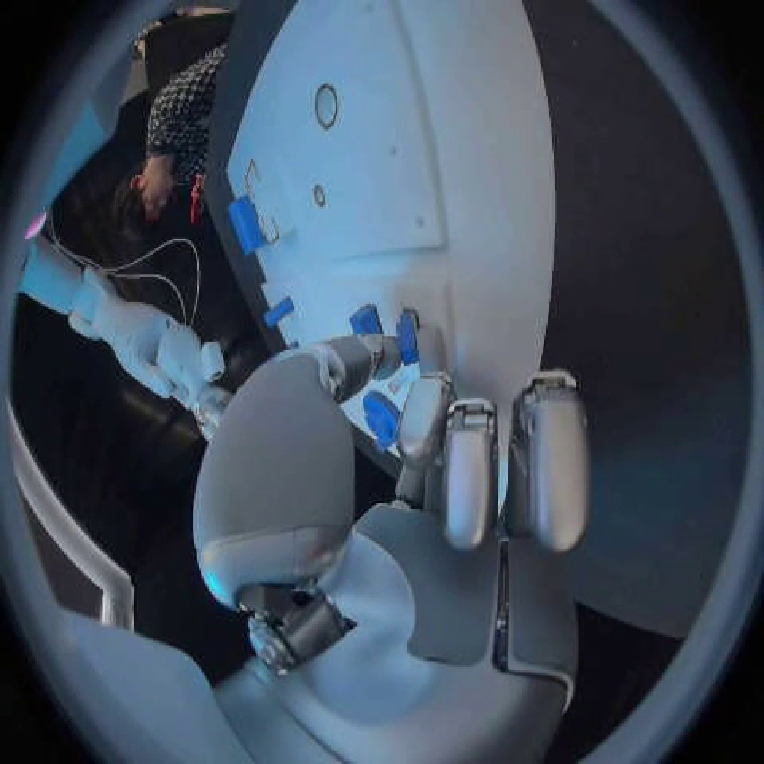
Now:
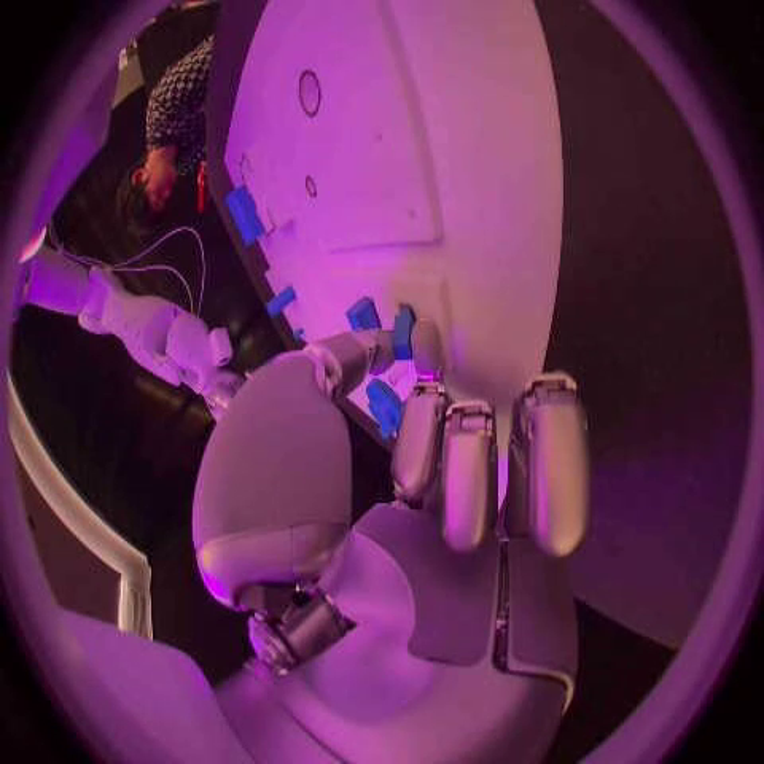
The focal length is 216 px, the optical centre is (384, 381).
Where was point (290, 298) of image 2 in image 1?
[287, 310]
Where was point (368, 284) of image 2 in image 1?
[371, 291]
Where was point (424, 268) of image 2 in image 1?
[428, 274]
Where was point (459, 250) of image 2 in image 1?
[462, 257]
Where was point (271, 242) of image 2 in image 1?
[272, 252]
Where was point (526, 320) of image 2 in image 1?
[524, 320]
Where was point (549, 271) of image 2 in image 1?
[545, 272]
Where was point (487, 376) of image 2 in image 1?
[488, 378]
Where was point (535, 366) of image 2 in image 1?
[533, 368]
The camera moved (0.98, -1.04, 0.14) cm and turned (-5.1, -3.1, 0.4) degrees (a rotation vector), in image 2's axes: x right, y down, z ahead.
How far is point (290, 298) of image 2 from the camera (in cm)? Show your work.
In image 1: (287, 310)
Lens distortion: too large to triangulate
Depth ~ 24.0 cm
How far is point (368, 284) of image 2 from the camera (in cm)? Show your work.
In image 1: (371, 291)
Lens distortion: too large to triangulate
Depth ~ 14.4 cm
